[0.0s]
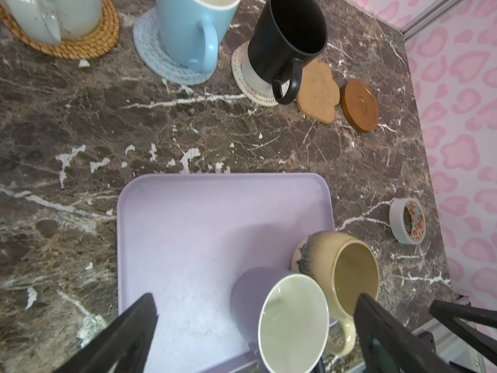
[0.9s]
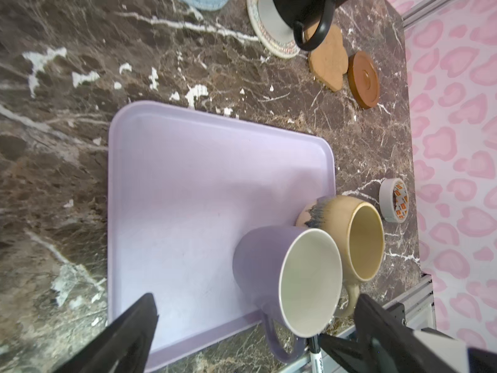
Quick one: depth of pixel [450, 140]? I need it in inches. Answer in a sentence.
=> Pixel [450, 140] appears at a camera distance of 22.3 inches.
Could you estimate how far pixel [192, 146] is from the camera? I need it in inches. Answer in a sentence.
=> From where the picture was taken, pixel [192, 146] is about 8.8 inches away.
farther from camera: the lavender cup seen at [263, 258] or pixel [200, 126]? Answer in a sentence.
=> In this photo, of the lavender cup seen at [263, 258] and pixel [200, 126], the more distant one is pixel [200, 126].
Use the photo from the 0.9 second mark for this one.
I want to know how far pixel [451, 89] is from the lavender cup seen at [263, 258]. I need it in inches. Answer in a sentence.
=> The straight-line distance between pixel [451, 89] and the lavender cup seen at [263, 258] is 29.0 inches.
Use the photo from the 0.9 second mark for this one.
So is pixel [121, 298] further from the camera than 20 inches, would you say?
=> no
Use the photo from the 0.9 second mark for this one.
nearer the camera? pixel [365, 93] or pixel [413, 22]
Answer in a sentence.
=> Between pixel [365, 93] and pixel [413, 22], the one that comes first in depth is pixel [365, 93].
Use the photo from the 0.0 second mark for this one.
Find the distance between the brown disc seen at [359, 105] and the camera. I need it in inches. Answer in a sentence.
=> Relative to the camera, the brown disc seen at [359, 105] sits at a depth of 17.2 inches.
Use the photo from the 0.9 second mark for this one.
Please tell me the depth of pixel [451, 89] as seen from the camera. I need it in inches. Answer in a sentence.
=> The estimated depth of pixel [451, 89] from the camera is 22.3 inches.
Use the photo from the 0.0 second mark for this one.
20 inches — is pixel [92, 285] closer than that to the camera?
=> yes
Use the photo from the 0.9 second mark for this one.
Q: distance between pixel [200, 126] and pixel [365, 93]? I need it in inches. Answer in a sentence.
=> The real-world distance between pixel [200, 126] and pixel [365, 93] is approximately 14.7 inches.
